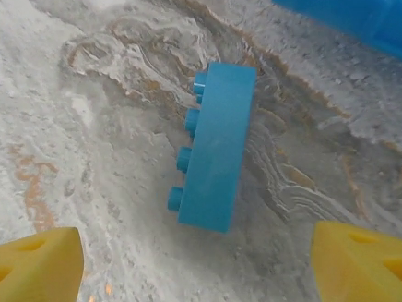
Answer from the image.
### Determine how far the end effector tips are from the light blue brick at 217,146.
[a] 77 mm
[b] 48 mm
b

